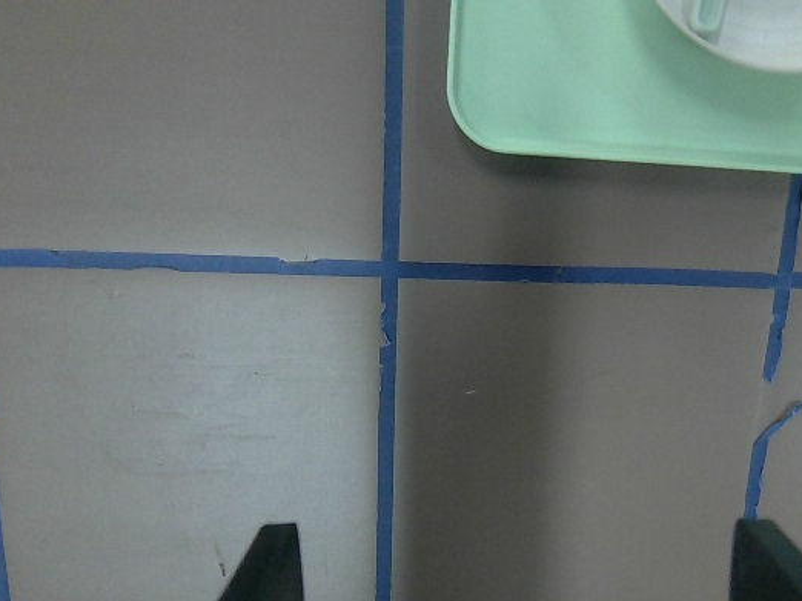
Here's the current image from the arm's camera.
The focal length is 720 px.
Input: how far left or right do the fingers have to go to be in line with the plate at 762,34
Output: About 14.7cm to the right.
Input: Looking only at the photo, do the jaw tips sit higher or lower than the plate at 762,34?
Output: The jaw tips are lower in the photo.
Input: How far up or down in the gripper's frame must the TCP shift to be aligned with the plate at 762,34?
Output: Shift 16.8cm up.
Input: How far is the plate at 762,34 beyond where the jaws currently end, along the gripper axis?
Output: Approx. 27.7cm.
